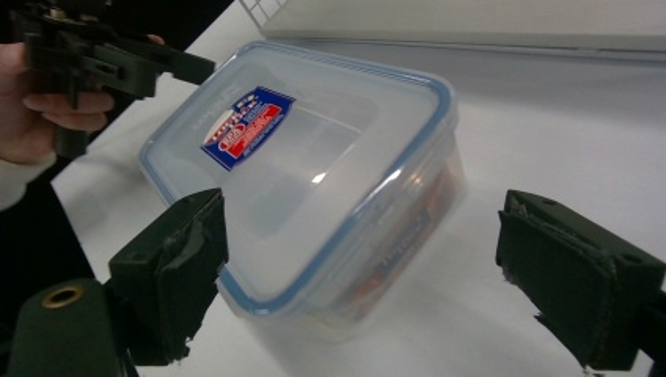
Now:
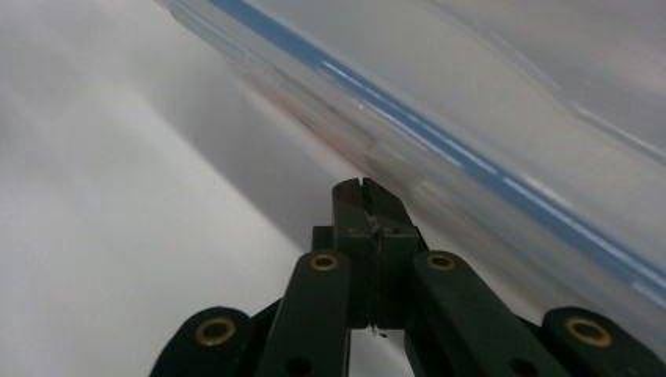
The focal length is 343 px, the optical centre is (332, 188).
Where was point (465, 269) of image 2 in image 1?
on the gripper
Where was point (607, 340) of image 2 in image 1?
on the gripper
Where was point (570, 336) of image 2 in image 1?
on the gripper
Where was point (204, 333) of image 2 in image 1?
on the gripper
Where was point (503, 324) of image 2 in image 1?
on the gripper
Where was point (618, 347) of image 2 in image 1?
on the gripper
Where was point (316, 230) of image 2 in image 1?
on the gripper
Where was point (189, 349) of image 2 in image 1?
on the gripper
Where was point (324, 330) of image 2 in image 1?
on the gripper
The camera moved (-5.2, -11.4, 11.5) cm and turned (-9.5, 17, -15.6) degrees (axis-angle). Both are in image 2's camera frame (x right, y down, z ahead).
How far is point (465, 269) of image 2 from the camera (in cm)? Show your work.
In image 1: it moves with the camera, so can't triangulate
Estimated depth: about 7.0 cm
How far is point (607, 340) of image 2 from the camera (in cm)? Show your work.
In image 1: it moves with the camera, so can't triangulate
Estimated depth: about 5.5 cm
